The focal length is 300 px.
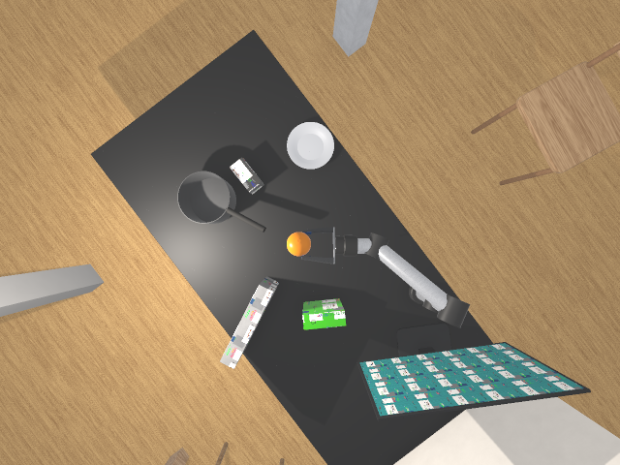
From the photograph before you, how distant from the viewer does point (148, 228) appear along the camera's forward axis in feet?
4.15

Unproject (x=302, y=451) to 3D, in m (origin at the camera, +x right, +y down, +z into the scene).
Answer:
(-0.047, 1.430, 1.977)

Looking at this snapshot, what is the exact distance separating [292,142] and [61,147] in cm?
171.8

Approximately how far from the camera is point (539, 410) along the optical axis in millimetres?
1062

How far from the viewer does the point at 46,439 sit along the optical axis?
1977mm

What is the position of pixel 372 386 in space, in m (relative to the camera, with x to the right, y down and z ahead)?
(0.205, 0.504, 0.996)

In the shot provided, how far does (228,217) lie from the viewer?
4.103ft

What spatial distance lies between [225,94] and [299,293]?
2.904 ft

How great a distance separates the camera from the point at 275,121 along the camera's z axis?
1.26 metres

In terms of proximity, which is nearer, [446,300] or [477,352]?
[446,300]

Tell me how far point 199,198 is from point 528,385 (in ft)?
4.27

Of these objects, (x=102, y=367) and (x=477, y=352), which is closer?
(x=477, y=352)

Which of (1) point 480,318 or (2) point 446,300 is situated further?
(1) point 480,318

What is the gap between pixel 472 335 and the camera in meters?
1.26

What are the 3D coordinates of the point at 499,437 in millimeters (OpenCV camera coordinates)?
(669, 724, 1072)

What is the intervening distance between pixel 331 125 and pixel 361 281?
1.15m

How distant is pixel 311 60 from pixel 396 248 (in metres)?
1.43

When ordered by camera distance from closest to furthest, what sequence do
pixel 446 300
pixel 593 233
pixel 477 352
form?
pixel 446 300
pixel 477 352
pixel 593 233

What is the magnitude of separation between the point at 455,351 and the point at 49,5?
308.2 centimetres

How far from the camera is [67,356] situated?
197.7cm

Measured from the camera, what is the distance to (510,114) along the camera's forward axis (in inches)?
77.79

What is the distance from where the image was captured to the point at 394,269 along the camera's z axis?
1.00 m

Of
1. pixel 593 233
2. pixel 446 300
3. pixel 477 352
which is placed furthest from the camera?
pixel 593 233
